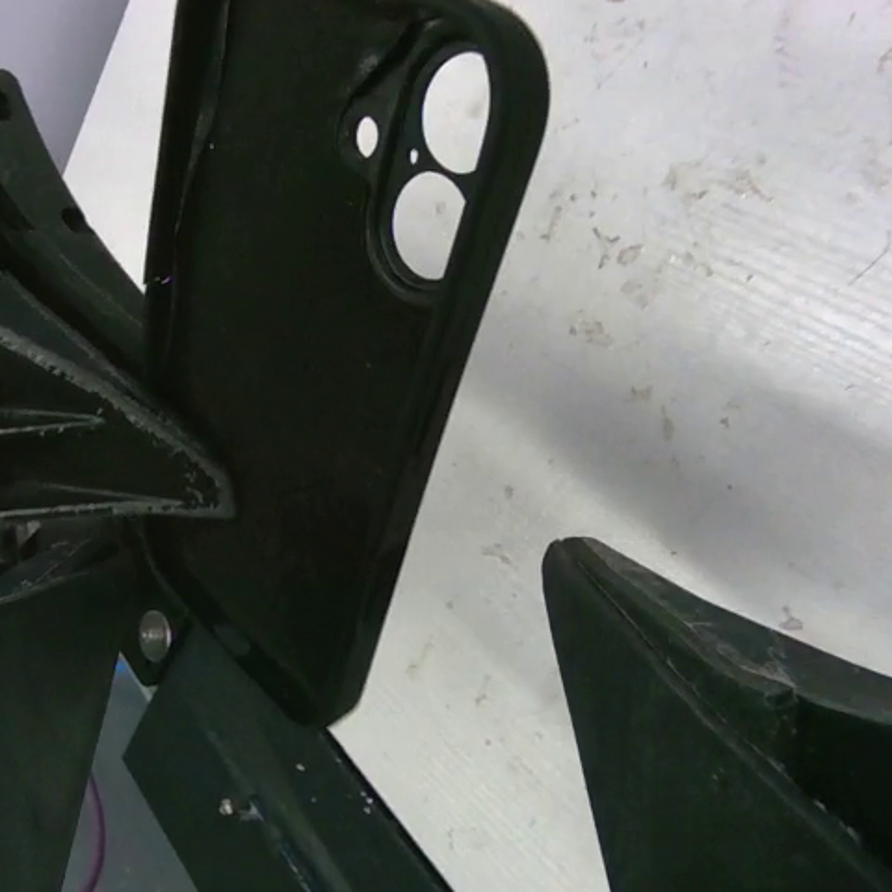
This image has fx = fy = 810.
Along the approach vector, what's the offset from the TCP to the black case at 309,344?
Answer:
0.029m.
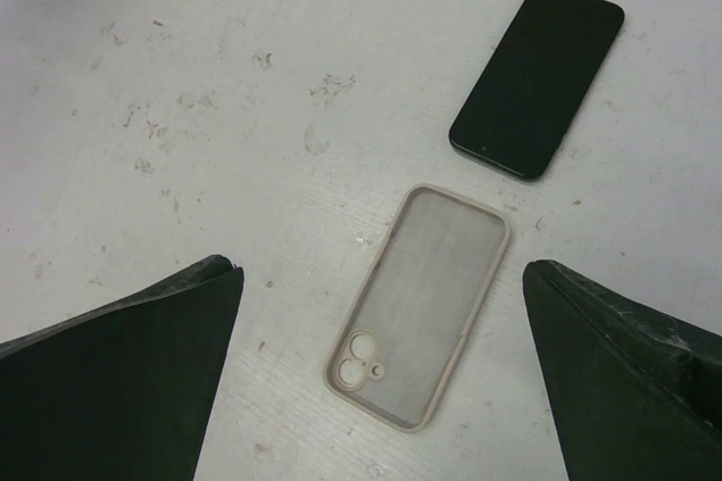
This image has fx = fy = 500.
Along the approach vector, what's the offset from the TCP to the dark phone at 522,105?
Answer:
0.192m.
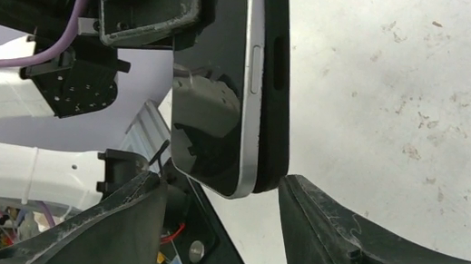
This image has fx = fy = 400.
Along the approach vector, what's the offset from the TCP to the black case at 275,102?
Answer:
0.022m.
